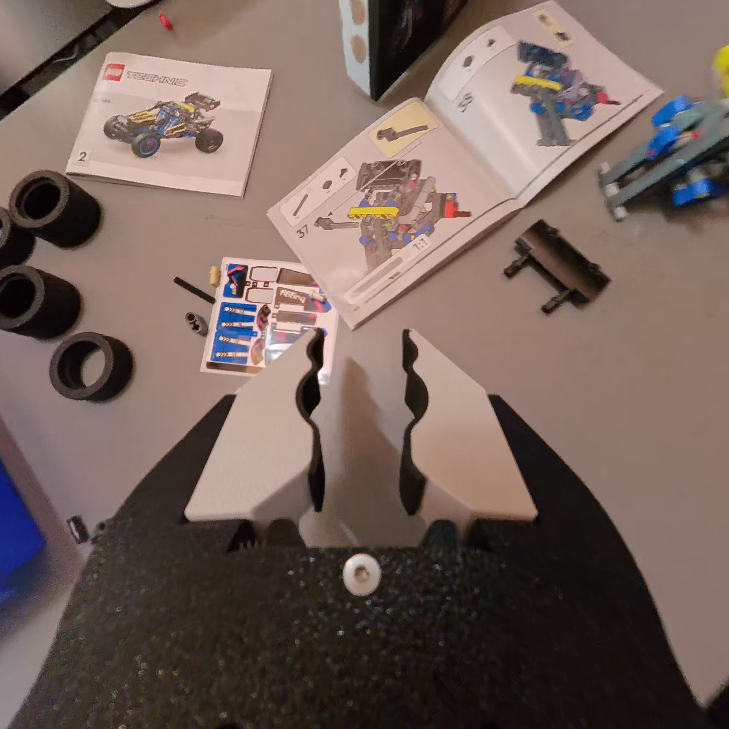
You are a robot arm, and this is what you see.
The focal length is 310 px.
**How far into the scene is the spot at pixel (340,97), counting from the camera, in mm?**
The depth is 222 millimeters.

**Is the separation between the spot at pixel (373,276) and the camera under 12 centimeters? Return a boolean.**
False

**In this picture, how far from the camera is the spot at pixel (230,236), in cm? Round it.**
I'd say 21 centimeters.

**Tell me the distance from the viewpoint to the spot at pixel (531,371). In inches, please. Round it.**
The spot at pixel (531,371) sits about 7 inches away.

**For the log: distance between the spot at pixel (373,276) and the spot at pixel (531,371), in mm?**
112 millimeters or so.

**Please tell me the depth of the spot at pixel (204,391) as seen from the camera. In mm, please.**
Close to 194 millimeters.

